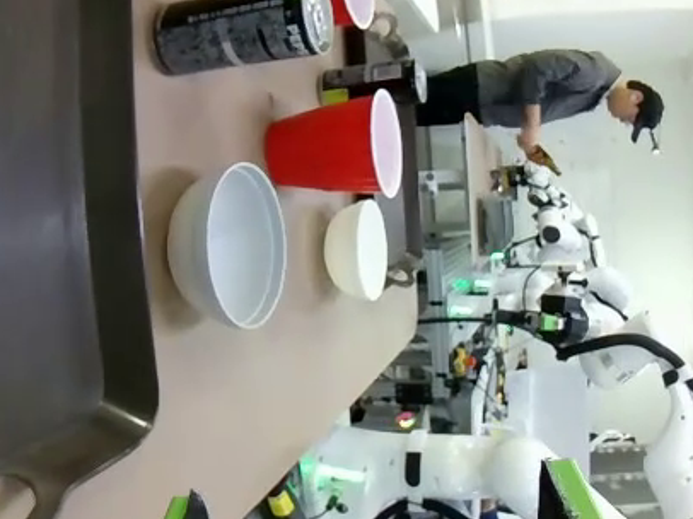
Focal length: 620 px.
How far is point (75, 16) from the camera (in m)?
0.299
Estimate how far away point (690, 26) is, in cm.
337.8
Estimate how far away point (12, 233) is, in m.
0.270
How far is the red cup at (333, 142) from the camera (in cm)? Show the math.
Actual size ~ 7.0 cm
Endpoints: (333, 104), (333, 190)
Size in the image = 190 - 104 = 86 px
Depth = focal length * actual size / size in the image = 620 * 7.0 / 86 = 50.5 cm
